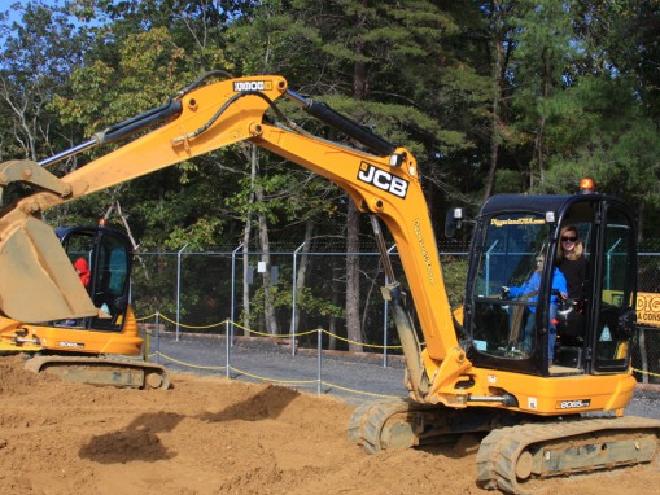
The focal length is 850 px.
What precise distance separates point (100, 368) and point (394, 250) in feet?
26.5

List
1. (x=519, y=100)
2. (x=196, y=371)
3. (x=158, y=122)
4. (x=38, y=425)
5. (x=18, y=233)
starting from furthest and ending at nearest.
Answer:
1. (x=519, y=100)
2. (x=196, y=371)
3. (x=38, y=425)
4. (x=158, y=122)
5. (x=18, y=233)

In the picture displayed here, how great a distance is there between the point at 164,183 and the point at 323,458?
2197cm

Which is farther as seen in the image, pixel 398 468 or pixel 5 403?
pixel 5 403

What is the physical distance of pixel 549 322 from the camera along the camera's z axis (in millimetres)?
7667

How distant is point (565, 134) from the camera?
20309mm

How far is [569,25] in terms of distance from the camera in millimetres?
20721

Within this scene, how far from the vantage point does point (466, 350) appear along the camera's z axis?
7963 mm

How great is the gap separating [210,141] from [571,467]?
173 inches

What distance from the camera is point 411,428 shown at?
8.65 meters

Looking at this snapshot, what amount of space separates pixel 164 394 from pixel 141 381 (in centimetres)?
85

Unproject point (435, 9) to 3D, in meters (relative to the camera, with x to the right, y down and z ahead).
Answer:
(2.61, -5.91, 21.06)

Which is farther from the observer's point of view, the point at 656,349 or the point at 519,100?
the point at 519,100

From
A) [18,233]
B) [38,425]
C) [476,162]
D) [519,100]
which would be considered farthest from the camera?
[476,162]

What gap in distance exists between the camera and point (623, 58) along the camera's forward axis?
19.7 m

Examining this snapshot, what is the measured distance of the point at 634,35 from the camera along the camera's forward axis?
18.5 m

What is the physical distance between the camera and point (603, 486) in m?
7.69

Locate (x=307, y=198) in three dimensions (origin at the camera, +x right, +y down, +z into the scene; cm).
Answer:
(-61, -135, 2363)

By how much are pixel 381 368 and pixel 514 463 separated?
10.2 m

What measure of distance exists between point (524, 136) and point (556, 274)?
50.6ft

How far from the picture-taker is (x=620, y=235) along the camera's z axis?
8.24 m

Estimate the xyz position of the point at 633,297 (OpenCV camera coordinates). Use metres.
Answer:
(3.02, 0.50, 8.35)

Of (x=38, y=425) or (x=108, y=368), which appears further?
(x=108, y=368)
